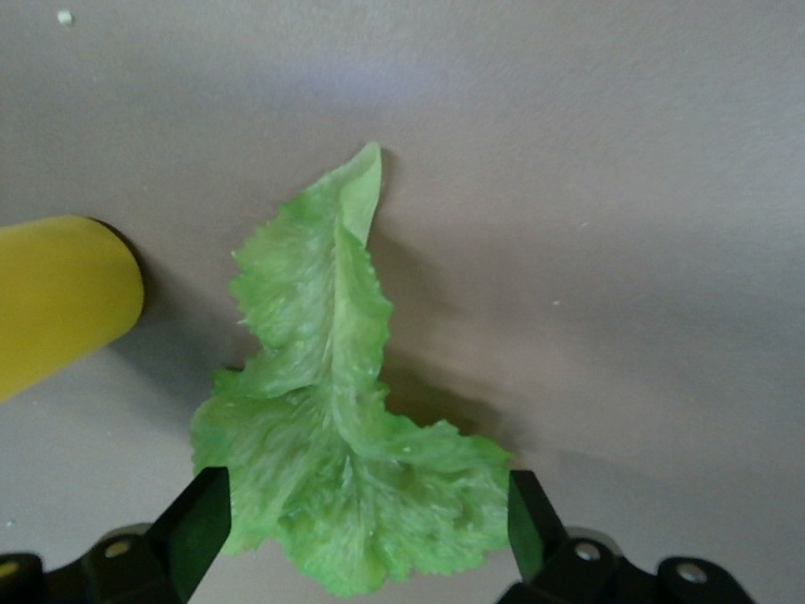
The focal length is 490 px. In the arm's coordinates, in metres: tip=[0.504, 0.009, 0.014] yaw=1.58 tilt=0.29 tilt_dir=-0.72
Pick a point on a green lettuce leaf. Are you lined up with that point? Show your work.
Green lettuce leaf: pixel (333, 454)
Where the gripper would land: (380, 463)
Gap right in the picture ≈ -0.016 m
Gap up in the picture ≈ 0.003 m
Picture right, in the arm's axes = (cos(yaw), sin(yaw)) = (cos(1.58), sin(1.58)) = (-0.009, 1.000)
Picture up, in the arm's axes = (-sin(yaw), cos(yaw)) = (-1.000, -0.009)
Move = gap right × picture right + gap up × picture up = -0.016 × (-0.009, 1.000) + 0.003 × (-1.000, -0.009) = (-0.003, -0.016) m
Goal = tip + move = (0.504, 0.009) + (-0.003, -0.016) = (0.501, -0.007) m
Distance to move = √((-0.003)² + (-0.016)²) = 0.016 m
Lined up (within 0.02 m)? 0.016 < 0.02, so yes
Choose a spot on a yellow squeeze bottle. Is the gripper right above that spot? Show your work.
Yellow squeeze bottle: pixel (57, 303)
Where the gripper would land: (380, 463)
Gap right in the picture ≈ -0.089 m
Gap up in the picture ≈ 0.064 m
Picture right, in the arm's axes = (cos(yaw), sin(yaw)) = (cos(1.58), sin(1.58)) = (-0.009, 1.000)
Picture up, in the arm's axes = (-sin(yaw), cos(yaw)) = (-1.000, -0.009)
Move = gap right × picture right + gap up × picture up = -0.089 × (-0.009, 1.000) + 0.064 × (-1.000, -0.009) = (-0.063, -0.090) m
Goal = tip + move = (0.504, 0.009) + (-0.063, -0.090) = (0.441, -0.081) m
Distance to move = √((-0.063)² + (-0.090)²) = 0.110 m
Lined up (within 0.02 m)? 0.110 ≥ 0.02, so no
